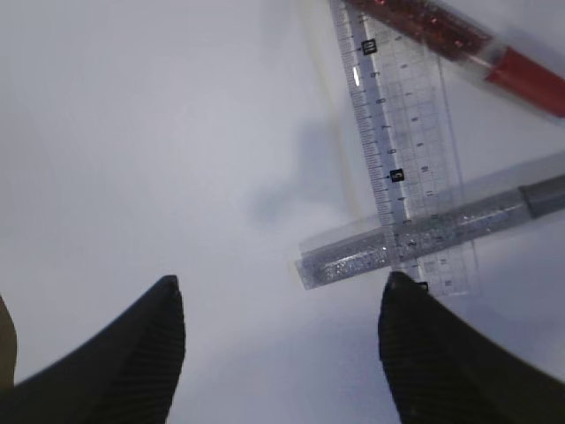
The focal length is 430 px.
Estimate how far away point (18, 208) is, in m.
0.220
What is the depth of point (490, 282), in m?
0.194
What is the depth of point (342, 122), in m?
0.182
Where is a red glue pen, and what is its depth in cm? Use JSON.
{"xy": [450, 35], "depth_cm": 15.7}
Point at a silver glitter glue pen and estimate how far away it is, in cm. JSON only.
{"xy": [351, 256], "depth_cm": 18.8}
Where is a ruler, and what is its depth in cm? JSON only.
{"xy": [395, 77], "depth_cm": 16.2}
